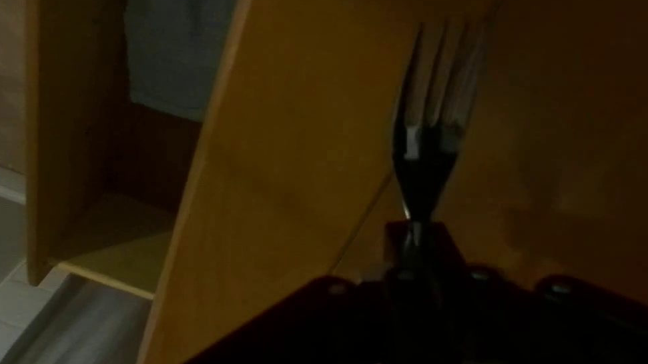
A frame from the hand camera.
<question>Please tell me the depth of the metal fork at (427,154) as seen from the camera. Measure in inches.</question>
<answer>5.9 inches</answer>
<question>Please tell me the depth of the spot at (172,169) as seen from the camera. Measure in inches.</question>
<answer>22.5 inches</answer>
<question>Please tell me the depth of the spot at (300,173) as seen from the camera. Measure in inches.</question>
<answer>9.0 inches</answer>
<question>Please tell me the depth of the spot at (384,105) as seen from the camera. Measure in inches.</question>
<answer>7.9 inches</answer>
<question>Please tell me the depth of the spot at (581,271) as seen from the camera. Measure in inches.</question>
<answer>9.4 inches</answer>
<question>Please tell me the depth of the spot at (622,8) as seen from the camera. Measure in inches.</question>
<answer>6.5 inches</answer>
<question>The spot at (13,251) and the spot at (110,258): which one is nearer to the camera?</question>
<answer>The spot at (110,258)</answer>
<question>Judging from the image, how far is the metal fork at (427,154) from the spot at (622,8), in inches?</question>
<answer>3.4 inches</answer>
